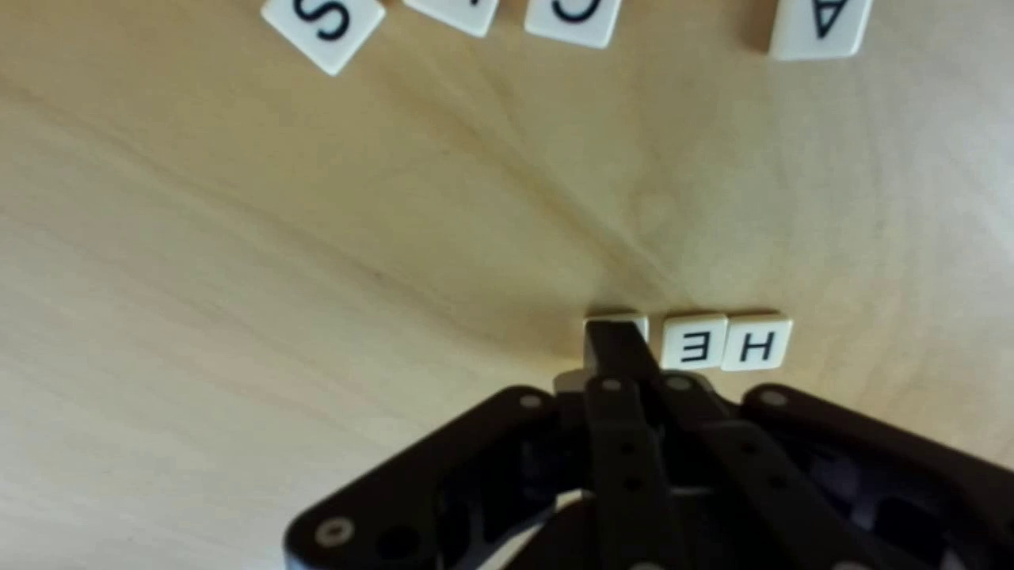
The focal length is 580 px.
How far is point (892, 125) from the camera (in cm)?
14.4
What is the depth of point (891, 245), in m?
0.163
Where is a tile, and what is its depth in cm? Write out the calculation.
Pixel: (818, 32)
Endpoints: (773, 30), (864, 30)
Size in the image = 864 - 773 = 91 px
Real size ≈ 2.0 cm
Depth = focal length · real size / size in the image = 580 · 2.0 / 91 = 12.7 cm
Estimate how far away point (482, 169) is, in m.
0.146
